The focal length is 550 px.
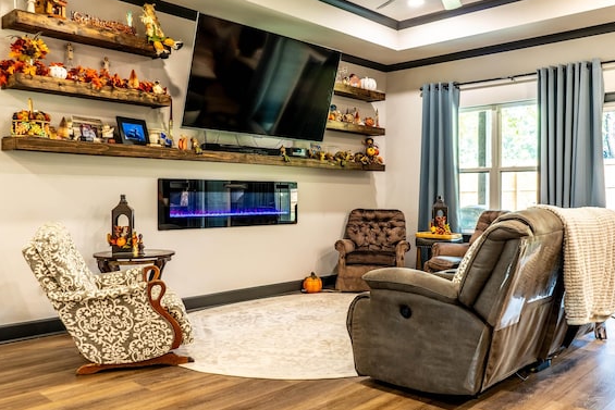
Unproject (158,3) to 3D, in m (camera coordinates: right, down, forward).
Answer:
(-1.32, -1.79, 4.90)

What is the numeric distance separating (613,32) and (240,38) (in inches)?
144

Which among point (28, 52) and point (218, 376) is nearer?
point (218, 376)

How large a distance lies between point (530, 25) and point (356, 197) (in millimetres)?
2752

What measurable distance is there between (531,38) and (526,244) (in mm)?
4137

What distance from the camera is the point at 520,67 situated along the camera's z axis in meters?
6.09

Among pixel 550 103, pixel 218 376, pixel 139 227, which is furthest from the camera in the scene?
pixel 550 103

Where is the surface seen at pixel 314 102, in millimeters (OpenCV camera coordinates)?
(71, -1108, 5989)

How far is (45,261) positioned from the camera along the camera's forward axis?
318 centimetres

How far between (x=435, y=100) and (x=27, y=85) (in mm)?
4472

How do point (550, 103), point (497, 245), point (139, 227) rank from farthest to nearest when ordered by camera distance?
point (550, 103) → point (139, 227) → point (497, 245)

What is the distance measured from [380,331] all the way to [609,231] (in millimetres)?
1536

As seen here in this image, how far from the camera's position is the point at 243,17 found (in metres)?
5.40

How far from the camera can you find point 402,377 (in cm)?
298

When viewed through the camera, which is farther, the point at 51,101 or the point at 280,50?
the point at 280,50

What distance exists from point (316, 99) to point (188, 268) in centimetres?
227

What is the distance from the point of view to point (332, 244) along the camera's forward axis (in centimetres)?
664

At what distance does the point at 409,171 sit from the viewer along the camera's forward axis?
7.03 metres

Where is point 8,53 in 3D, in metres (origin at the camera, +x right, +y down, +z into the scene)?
(-2.20, -1.11, 4.07)

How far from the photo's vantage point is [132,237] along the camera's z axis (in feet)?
14.2

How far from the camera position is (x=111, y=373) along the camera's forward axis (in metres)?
3.34

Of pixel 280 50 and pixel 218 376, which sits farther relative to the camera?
pixel 280 50

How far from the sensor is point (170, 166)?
16.5 ft
